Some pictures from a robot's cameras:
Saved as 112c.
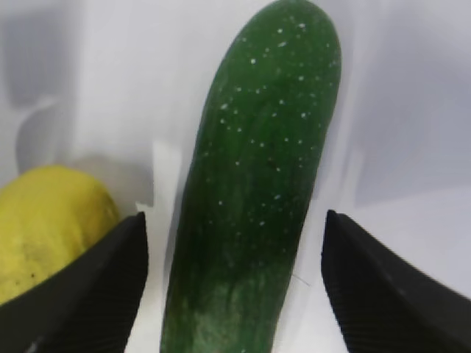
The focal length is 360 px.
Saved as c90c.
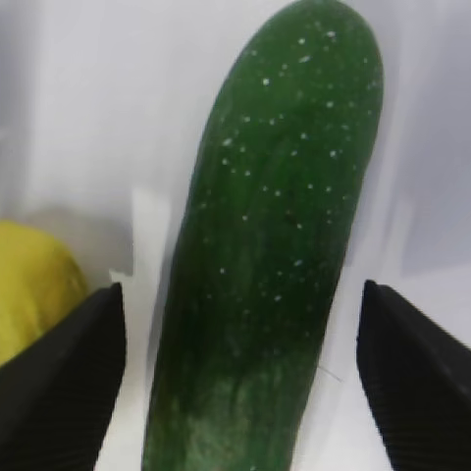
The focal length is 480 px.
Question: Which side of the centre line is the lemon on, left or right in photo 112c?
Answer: left

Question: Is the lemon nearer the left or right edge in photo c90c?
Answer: left

